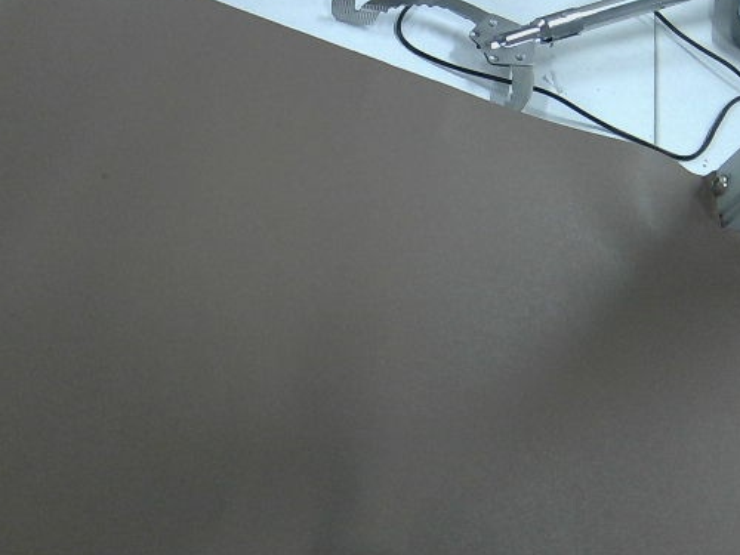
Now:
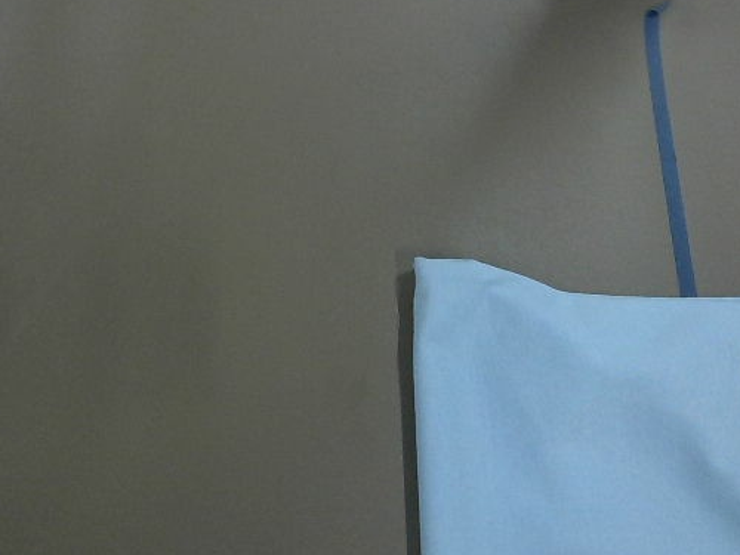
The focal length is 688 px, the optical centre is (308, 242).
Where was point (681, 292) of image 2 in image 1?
out of view
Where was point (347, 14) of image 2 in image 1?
[330, 225]
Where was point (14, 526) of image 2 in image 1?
out of view
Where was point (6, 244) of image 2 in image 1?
out of view
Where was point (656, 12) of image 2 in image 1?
out of view
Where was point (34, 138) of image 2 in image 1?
out of view
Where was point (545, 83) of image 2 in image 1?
[616, 390]
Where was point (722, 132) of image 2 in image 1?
out of view
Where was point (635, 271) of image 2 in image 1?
out of view
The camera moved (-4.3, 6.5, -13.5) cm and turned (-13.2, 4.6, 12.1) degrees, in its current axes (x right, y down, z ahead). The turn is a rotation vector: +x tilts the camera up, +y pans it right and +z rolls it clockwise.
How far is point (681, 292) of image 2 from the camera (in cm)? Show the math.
In image 1: out of view, so can't triangulate
Depth by eye ≈ 36.2 cm
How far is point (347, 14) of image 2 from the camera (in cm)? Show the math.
In image 1: (330, 225)
Lens distortion: small
Without the rotation = (330, 225) rotated by (13.2, -4.6, -12.1) degrees = (253, 65)
Disparity in x = 253 − 347 = -94 px
Pixels from centre = 253 − 308 = -55 px
Depth = (focal length × move right − pixels from centre × move ahead) / disparity = (688 × (-4.3) − (-55) × (-13.5)) / (-94) = (-2958.4 − 742.5) / (-94) = -3700.9 / (-94) = 39.4 cm
